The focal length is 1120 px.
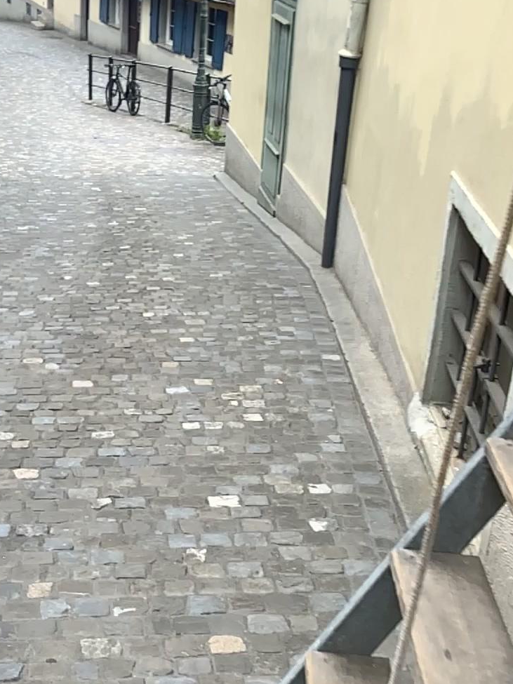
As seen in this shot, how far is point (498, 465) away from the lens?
5.07ft

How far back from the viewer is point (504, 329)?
12.0 feet

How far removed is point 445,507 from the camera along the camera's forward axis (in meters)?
1.77

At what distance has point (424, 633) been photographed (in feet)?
4.92

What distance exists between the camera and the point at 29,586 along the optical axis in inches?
117

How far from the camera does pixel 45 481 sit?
373 cm

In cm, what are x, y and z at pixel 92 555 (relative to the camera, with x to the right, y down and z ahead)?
(-47, 62, 319)

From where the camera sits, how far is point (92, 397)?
4580 millimetres

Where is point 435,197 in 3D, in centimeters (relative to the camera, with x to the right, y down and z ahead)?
(71, -57, 456)

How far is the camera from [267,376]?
4907 millimetres

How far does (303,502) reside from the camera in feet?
11.9
